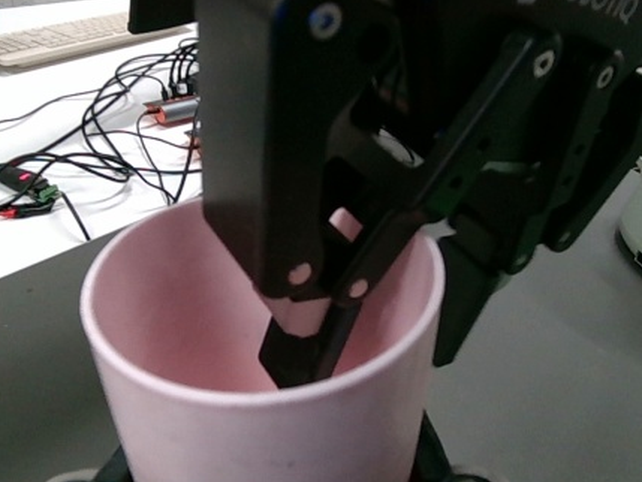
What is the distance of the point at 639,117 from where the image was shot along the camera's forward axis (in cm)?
15.3

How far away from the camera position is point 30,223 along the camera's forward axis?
0.689m

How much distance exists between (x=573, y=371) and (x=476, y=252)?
57.2 cm

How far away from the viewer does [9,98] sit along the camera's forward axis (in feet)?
2.940

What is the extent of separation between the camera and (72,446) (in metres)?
0.484

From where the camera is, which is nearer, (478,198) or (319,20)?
(319,20)

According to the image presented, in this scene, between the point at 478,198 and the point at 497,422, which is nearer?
the point at 478,198

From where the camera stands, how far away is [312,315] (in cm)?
12.6

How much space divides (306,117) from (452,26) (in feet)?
0.114

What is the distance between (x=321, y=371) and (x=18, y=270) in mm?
591

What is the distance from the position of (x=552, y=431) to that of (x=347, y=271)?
22.27 inches

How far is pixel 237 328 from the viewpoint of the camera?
0.147 meters

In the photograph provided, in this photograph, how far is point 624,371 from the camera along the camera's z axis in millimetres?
686

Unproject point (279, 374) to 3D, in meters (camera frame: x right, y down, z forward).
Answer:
(-0.010, 0.033, 0.144)

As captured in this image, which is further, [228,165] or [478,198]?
[478,198]

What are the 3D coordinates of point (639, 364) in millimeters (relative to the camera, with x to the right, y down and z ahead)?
(388, 151, 700)

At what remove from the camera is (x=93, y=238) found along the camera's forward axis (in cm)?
68.7
